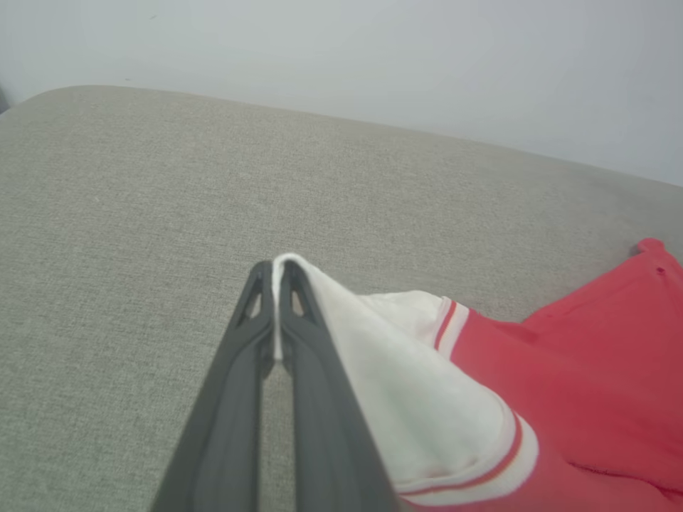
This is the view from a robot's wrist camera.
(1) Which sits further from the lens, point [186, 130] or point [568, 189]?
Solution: point [568, 189]
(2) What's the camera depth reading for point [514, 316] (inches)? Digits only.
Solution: 10.6
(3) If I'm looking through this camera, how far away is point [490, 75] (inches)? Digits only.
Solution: 23.9
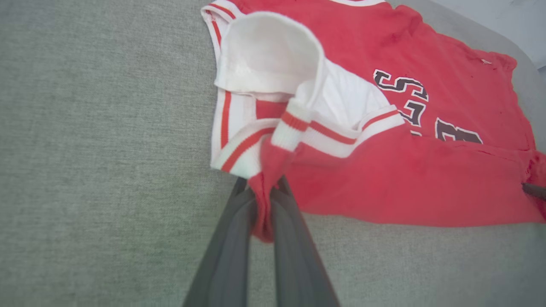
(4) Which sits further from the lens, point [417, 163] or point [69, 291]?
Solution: point [417, 163]
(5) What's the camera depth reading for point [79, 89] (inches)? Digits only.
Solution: 5.0
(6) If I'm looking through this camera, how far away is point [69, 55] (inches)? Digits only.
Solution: 5.2
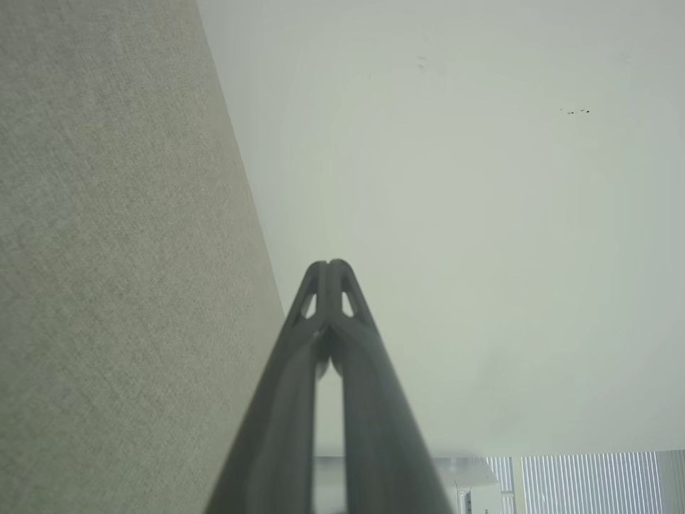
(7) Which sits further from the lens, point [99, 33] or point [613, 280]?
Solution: point [613, 280]
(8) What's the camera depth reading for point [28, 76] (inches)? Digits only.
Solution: 5.7
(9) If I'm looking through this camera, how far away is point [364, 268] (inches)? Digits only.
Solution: 29.7
